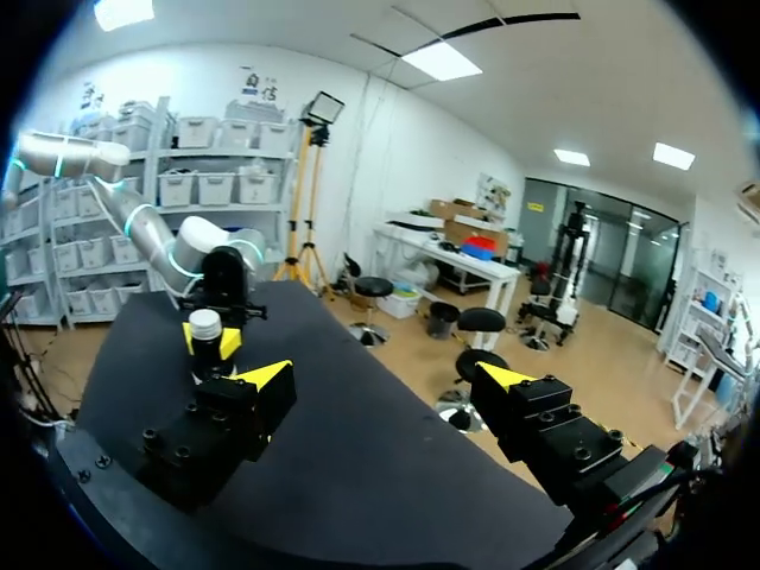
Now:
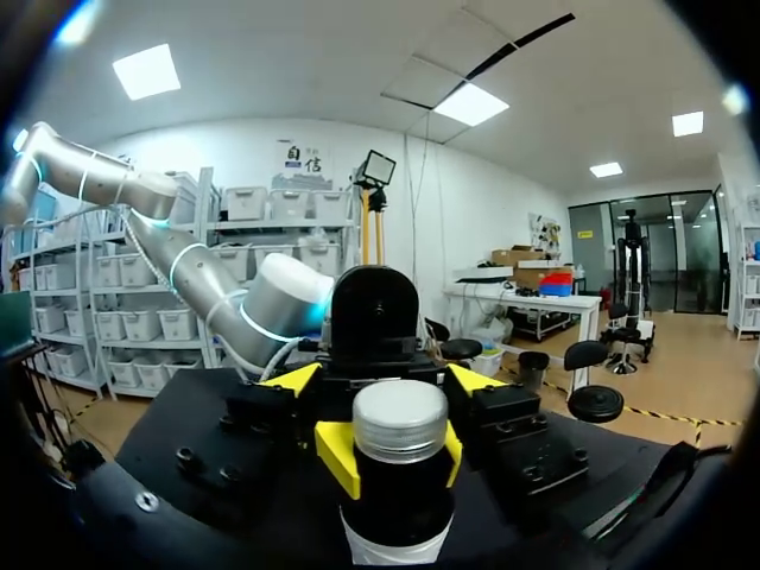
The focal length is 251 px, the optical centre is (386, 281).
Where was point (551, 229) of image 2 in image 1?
[500, 193]
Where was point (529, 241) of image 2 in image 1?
[473, 198]
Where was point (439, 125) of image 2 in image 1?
[405, 72]
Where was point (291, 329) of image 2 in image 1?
[198, 269]
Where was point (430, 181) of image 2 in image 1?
[383, 122]
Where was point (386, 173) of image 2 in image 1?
[332, 114]
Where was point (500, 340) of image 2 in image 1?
[422, 284]
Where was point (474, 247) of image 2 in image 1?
[414, 192]
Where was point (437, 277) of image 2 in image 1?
[371, 214]
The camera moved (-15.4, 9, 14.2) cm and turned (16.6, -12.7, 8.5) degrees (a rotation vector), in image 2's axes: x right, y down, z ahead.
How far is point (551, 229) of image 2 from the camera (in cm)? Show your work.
Match in image 1: (500, 193)
Lens distortion: too large to triangulate
Depth ≈ 367.4 cm
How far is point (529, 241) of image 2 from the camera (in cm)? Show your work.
Match in image 1: (473, 198)
Lens distortion: too large to triangulate
Depth ≈ 339.8 cm
